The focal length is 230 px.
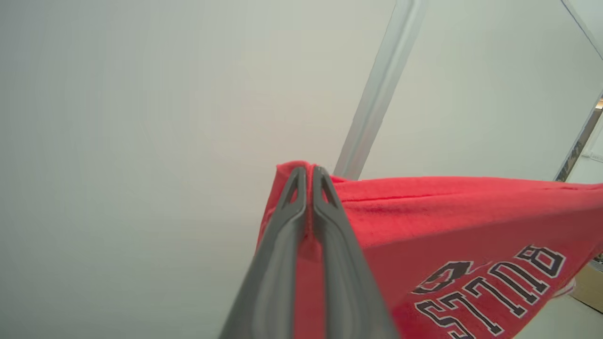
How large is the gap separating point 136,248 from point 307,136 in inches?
14.23

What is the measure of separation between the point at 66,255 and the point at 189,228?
0.643 feet

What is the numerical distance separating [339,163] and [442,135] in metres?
0.28

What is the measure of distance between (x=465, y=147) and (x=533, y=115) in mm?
226

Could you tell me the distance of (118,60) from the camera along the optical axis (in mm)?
296

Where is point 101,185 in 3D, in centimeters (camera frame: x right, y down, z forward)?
(-30.6, 3.7, 34.0)

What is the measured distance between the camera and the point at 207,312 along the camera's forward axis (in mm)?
487

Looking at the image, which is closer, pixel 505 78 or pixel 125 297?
pixel 125 297

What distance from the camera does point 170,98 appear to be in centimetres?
33.2

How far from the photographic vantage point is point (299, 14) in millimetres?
352

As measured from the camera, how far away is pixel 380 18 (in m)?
0.40

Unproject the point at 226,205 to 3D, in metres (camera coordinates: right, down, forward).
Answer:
(-0.137, 0.081, 0.420)

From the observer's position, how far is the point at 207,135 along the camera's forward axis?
0.37 meters

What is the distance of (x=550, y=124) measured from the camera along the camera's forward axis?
2.033ft

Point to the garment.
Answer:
(471, 221)

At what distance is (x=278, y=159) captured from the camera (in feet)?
1.38

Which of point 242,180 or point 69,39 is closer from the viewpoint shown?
point 69,39
